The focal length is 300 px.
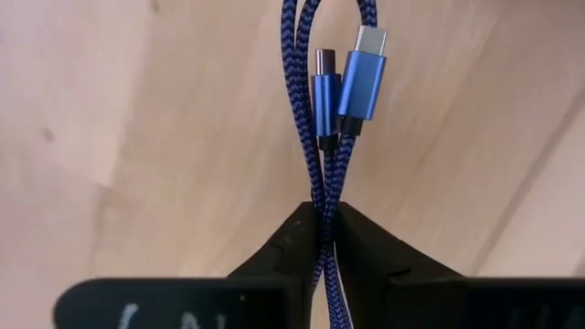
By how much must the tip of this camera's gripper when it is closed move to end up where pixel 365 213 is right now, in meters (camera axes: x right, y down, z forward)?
(0.025, 0.004, 0.038)

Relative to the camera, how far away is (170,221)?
0.15m

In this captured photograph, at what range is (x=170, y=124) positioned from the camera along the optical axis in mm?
141

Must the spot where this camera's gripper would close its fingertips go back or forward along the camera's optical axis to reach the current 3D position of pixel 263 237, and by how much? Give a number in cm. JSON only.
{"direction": "forward", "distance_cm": 4.3}

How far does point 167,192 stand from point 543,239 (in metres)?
0.19

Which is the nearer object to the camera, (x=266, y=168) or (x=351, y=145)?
(x=351, y=145)

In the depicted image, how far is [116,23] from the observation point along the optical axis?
13.2cm

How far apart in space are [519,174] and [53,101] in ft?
0.74

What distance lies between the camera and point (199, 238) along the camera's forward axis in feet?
0.51

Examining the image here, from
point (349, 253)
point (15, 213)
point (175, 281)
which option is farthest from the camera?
point (15, 213)

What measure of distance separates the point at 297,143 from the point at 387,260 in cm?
8.6

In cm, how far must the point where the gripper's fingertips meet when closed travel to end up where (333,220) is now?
1.4

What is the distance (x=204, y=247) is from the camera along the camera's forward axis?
156mm

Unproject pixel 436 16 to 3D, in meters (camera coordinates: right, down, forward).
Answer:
(0.061, -0.065, 0.127)

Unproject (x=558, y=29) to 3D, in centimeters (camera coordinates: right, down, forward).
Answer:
(11.3, -5.9, 12.6)

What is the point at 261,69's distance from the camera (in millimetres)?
134

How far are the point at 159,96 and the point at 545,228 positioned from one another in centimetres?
19.9

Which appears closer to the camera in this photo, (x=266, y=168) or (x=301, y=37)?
(x=301, y=37)

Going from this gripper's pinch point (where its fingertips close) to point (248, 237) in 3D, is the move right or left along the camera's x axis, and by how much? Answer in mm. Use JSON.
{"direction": "left", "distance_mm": 34}

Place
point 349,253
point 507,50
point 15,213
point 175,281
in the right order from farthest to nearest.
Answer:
point 15,213 → point 507,50 → point 349,253 → point 175,281

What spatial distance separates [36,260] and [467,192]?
0.759 ft

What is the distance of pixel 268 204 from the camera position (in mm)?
149

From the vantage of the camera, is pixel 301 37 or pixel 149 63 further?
pixel 149 63

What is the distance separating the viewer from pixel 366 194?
0.15 m

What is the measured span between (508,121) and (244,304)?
0.15 m

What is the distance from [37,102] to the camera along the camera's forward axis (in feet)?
0.46

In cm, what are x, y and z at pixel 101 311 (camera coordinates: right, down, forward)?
(-2.4, 1.8, 3.7)
